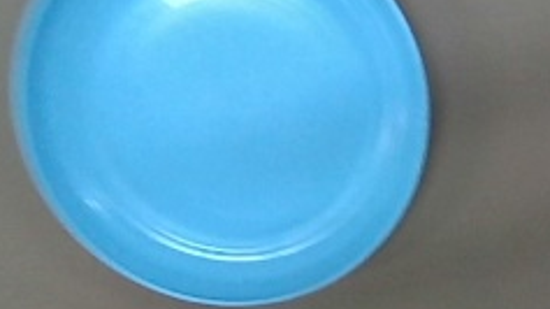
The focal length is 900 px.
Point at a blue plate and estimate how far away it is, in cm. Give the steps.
Pixel: (219, 101)
Edges: (12, 102), (430, 102)
Size in pixels = 430 - 12 = 418 px
Actual size: about 19.8 cm
Distance = focal length * actual size / size in pixels = 900 * 19.8 / 418 = 42.6 cm
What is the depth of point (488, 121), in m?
0.464
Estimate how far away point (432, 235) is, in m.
0.485
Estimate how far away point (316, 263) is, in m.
0.471
